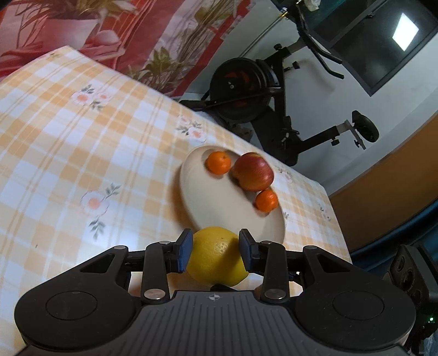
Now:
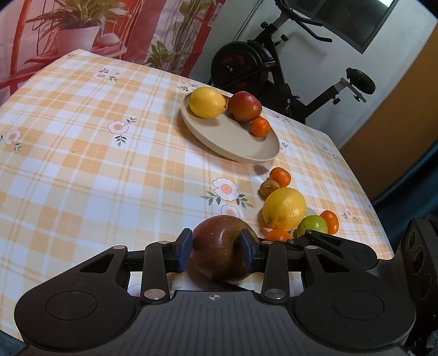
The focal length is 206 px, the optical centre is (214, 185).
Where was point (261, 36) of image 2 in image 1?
[271, 58]
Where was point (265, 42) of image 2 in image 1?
[275, 65]
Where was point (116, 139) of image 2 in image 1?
[91, 226]
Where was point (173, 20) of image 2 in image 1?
[184, 26]
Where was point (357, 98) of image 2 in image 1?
[357, 143]
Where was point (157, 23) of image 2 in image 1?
[166, 27]
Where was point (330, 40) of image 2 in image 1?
[342, 77]
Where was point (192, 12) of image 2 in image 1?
[208, 20]
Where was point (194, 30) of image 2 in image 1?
[204, 41]
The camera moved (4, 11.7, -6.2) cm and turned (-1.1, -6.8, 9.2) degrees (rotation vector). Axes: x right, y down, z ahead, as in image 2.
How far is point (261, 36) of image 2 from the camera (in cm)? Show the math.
Match in image 1: (271, 58)
Lens distortion: too large to triangulate
Depth by eye ≈ 108.8 cm
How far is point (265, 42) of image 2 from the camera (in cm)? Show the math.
Match in image 1: (275, 65)
Lens distortion: too large to triangulate
Depth by eye ≈ 109.4 cm
